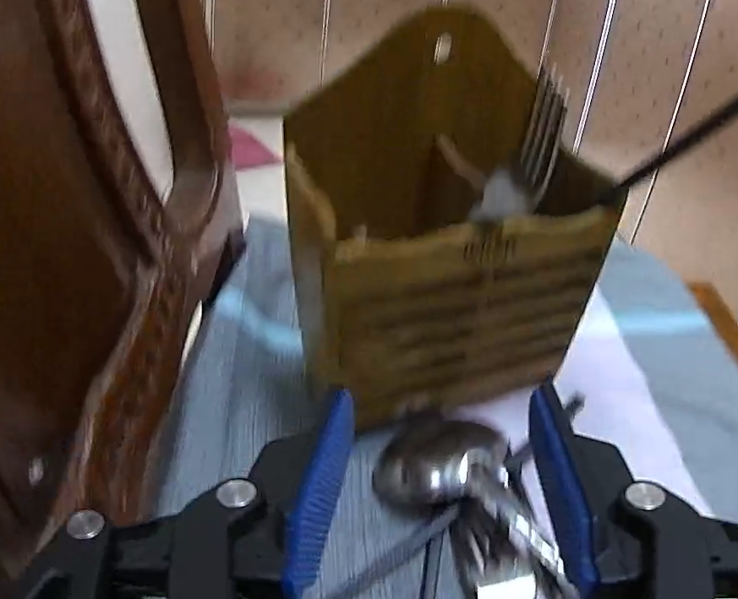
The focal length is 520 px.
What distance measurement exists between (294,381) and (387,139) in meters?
0.150

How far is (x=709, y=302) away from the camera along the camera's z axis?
1.217 ft

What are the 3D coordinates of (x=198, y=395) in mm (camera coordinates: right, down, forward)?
(-93, 52, 268)

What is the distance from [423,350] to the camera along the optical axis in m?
0.238

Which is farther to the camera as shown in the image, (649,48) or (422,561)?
(649,48)

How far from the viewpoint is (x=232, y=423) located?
10.62 inches

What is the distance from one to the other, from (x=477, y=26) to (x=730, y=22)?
87.6 centimetres

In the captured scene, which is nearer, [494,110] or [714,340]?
[494,110]

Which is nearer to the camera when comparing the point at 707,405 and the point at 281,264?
the point at 707,405

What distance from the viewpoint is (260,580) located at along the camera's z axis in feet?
0.221

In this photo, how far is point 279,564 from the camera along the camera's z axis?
0.069 m

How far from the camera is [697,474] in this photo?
23.8 centimetres

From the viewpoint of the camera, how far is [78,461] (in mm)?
139

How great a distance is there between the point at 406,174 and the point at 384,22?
4.953 feet

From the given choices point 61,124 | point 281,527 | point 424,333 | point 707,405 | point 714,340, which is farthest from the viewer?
point 714,340

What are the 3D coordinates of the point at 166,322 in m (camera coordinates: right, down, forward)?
(-0.087, 0.011, 0.212)

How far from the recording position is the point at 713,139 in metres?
0.802

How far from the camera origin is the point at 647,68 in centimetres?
99.1

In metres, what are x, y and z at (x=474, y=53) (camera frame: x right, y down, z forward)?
(0.045, -0.111, 0.213)

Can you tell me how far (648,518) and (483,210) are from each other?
5.93 inches

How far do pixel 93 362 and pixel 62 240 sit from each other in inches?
1.65

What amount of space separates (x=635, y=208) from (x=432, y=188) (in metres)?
1.057

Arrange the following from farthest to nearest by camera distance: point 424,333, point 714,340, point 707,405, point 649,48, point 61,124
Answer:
point 649,48 > point 714,340 > point 707,405 > point 424,333 > point 61,124
